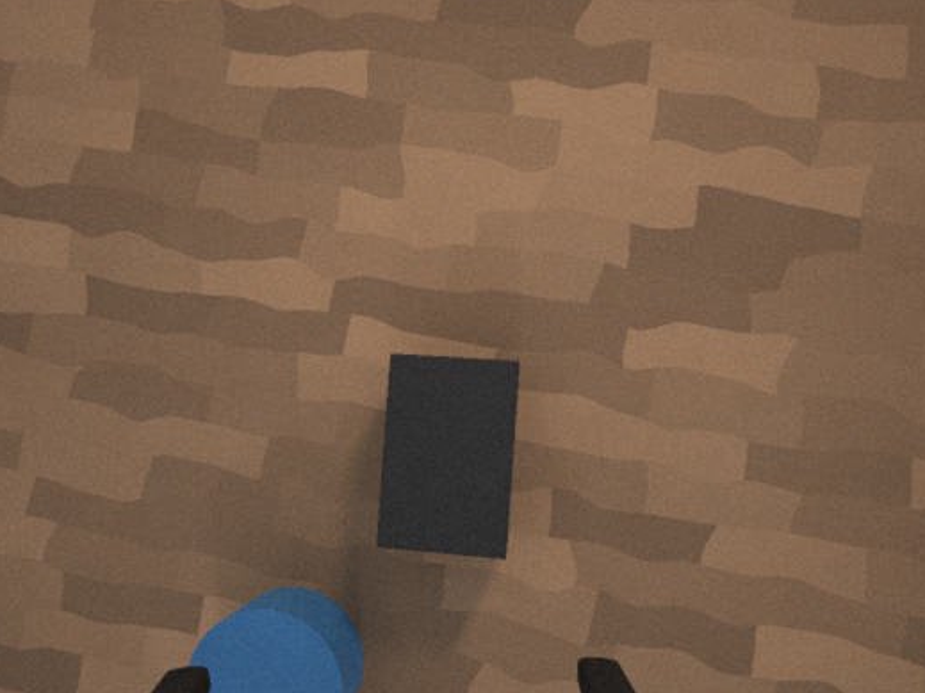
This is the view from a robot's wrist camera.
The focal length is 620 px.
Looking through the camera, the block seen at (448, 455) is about 21.8 centimetres away.
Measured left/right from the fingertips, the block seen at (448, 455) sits 1.1 centimetres right.
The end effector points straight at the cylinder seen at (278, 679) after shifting 5.1 centimetres left and 8.5 centimetres down.
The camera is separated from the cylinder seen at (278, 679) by 22.6 centimetres.
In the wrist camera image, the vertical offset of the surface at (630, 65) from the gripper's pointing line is 13.0 centimetres up.
